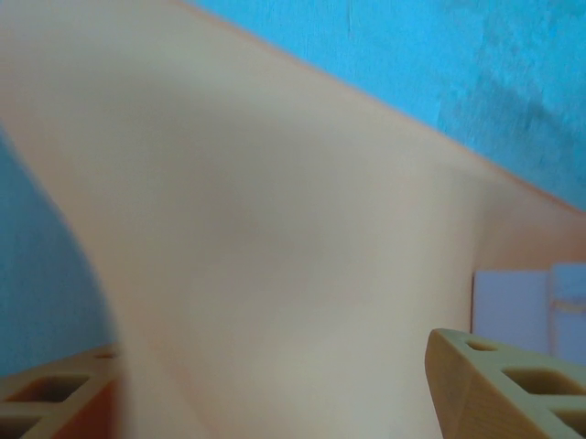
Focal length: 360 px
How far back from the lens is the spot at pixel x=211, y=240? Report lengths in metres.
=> 0.122
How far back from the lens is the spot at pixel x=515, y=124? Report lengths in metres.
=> 0.234
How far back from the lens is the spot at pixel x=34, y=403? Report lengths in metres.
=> 0.061
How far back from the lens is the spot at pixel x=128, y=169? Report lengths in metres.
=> 0.112
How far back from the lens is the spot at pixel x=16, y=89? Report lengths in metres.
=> 0.100
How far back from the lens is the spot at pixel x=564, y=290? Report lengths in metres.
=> 0.151
